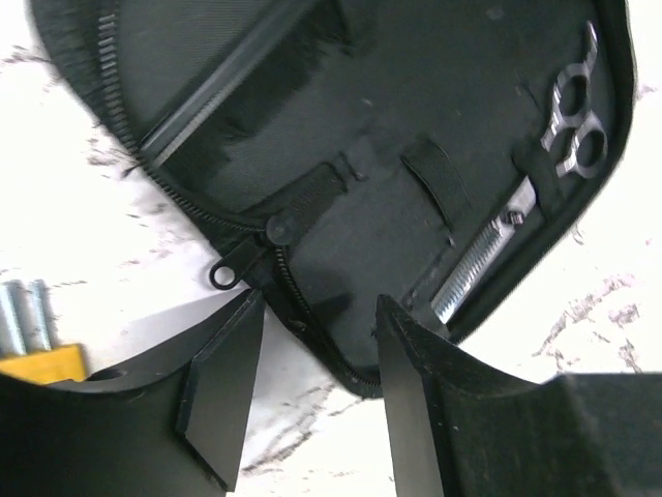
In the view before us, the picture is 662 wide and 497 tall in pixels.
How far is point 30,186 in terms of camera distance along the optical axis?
4.63 inches

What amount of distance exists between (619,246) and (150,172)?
26.0 centimetres

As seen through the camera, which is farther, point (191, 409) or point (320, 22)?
point (320, 22)

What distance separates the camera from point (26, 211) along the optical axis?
0.12 metres

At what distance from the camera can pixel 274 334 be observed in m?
0.16

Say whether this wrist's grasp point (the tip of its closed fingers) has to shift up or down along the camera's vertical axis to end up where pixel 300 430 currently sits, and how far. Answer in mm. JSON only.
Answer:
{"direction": "down", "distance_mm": 55}

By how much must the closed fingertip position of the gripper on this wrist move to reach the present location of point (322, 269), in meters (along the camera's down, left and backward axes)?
(-0.013, -0.002, -0.004)

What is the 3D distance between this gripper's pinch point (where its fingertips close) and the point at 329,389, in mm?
46

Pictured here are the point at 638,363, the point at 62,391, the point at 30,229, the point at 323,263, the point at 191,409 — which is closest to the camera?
the point at 62,391

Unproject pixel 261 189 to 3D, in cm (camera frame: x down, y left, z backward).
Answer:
(-2.2, 2.5, -13.8)

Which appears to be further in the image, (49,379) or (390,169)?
(390,169)

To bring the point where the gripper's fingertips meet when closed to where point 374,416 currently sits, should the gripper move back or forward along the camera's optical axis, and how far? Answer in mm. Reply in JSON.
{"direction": "forward", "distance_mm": 36}

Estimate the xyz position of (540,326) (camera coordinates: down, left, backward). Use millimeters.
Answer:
(41, -115, -224)

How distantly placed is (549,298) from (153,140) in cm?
21.0

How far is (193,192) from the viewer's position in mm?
130

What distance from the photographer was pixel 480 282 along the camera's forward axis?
0.19 m

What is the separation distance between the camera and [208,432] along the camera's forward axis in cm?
8.8

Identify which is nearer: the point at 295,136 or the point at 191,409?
the point at 191,409

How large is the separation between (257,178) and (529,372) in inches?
7.34

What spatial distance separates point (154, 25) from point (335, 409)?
0.16m

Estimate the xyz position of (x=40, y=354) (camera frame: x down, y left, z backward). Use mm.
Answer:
(30, 88, -120)

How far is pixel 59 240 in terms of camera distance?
0.402 feet

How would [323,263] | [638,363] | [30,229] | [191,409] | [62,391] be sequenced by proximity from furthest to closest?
[638,363]
[323,263]
[30,229]
[191,409]
[62,391]

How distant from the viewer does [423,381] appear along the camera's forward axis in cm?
7.3

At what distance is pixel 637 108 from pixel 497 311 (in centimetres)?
14.7

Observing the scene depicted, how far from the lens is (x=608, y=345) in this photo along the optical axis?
0.836ft

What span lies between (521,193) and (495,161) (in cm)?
2.2
